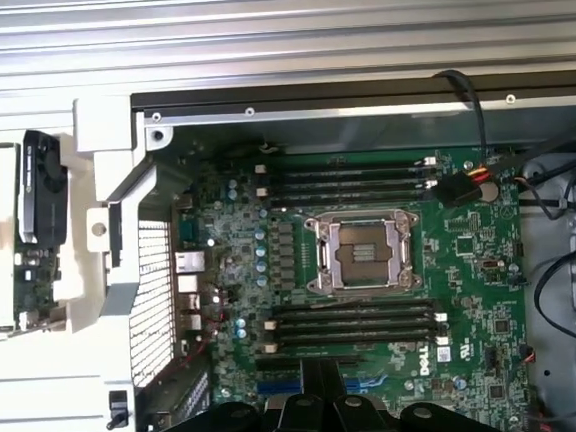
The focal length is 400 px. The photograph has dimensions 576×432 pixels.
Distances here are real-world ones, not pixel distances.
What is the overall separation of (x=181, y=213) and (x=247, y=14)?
0.20m

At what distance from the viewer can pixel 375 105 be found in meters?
0.21

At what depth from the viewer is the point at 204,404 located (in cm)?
33.3

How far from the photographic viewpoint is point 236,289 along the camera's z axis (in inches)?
14.07

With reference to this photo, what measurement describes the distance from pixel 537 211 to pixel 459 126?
16.7 cm

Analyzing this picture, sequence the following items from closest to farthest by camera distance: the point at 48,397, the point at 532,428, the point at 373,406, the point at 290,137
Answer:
the point at 373,406 < the point at 290,137 < the point at 532,428 < the point at 48,397

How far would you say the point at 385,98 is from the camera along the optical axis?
20.8cm

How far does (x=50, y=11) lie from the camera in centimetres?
39.3

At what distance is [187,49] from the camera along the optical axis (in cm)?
38.7

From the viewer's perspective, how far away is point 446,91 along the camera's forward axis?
0.21 metres

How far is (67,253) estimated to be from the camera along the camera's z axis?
0.37m

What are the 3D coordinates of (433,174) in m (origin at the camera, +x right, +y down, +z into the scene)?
(0.129, -0.037, 0.347)

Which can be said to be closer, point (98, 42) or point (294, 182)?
point (294, 182)

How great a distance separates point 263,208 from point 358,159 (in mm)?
97

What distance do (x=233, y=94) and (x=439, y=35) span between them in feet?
0.87

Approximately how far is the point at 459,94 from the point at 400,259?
177 millimetres

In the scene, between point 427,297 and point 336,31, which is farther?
point 336,31

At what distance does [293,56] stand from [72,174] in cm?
24.3

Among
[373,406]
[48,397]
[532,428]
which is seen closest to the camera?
[373,406]

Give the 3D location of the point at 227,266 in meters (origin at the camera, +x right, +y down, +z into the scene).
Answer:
(-0.055, 0.046, 0.359)

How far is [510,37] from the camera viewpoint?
37.3 cm

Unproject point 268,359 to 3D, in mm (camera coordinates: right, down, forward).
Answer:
(-18, 130, 353)
